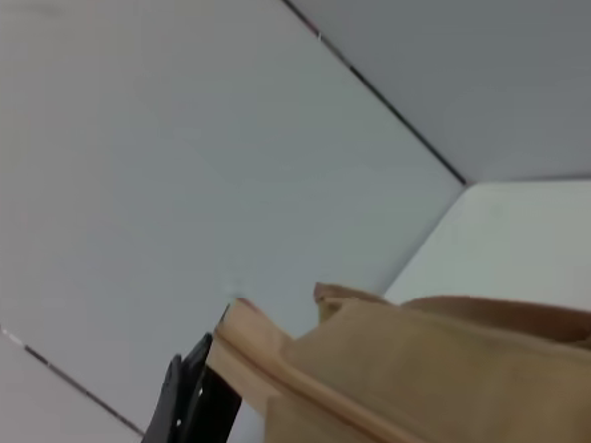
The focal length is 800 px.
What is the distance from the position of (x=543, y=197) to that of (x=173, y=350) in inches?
14.82

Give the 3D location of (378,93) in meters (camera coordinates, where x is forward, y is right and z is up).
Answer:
(0.829, 0.086, 0.133)

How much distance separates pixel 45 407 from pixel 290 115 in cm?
35.6

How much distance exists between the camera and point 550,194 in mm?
702

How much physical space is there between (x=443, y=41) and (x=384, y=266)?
0.899 ft

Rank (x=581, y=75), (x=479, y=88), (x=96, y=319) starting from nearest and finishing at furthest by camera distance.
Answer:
(x=581, y=75), (x=479, y=88), (x=96, y=319)

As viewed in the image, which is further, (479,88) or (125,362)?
(125,362)

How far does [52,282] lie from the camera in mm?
756

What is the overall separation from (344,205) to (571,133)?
265mm

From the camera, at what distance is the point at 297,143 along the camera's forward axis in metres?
0.81

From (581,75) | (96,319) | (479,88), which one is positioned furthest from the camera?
(96,319)

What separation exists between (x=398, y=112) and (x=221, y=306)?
0.880 feet

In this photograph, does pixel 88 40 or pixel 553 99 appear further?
pixel 88 40

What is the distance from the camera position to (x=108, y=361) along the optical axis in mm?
774

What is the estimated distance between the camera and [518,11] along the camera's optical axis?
0.56 metres

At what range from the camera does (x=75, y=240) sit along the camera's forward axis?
759mm

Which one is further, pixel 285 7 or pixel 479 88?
pixel 285 7

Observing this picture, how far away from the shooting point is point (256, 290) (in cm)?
81.0

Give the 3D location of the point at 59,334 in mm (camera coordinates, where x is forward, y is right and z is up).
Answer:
(760, -214, -103)

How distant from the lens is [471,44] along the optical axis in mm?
630

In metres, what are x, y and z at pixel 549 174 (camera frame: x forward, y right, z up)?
(0.715, 0.229, 0.042)

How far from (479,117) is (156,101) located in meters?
0.30

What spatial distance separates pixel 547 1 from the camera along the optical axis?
526mm
